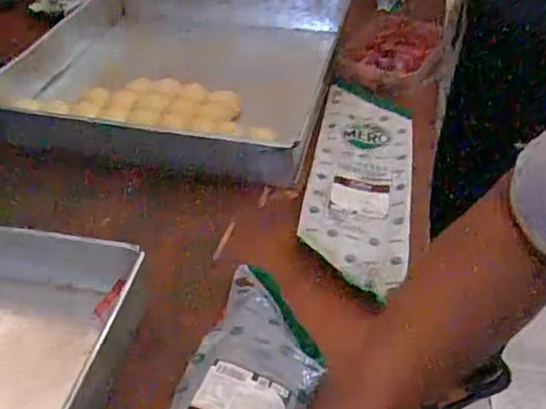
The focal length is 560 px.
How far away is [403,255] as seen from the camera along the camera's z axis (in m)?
0.542

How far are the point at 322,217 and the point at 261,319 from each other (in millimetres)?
158

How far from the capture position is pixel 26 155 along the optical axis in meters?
0.578

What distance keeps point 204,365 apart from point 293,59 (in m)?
0.745

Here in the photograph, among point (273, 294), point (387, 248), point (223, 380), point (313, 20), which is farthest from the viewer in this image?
point (313, 20)

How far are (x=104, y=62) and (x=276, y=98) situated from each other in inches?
14.03

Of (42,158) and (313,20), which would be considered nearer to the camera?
(42,158)

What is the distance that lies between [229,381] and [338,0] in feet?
2.319

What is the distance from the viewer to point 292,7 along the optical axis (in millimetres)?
922

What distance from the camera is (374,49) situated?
0.808 m

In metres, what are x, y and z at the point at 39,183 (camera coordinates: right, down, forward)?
(-0.249, -0.022, 0.591)

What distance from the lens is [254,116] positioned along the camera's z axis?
1149mm

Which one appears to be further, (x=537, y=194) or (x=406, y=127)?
(x=406, y=127)

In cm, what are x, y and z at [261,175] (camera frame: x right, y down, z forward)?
(-1.3, -3.2, 61.9)

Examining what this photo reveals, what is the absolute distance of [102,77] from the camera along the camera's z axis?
0.945 meters

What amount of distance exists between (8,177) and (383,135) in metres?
0.441

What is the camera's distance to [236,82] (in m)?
1.068

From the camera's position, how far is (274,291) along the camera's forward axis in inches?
19.57

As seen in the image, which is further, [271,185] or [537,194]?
[271,185]

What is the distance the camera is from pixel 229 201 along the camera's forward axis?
624 mm

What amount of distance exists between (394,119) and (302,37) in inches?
13.69

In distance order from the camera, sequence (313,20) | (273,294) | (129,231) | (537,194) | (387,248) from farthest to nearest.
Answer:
(313,20)
(129,231)
(387,248)
(273,294)
(537,194)

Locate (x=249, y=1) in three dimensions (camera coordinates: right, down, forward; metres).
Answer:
(-0.038, -0.333, 0.915)
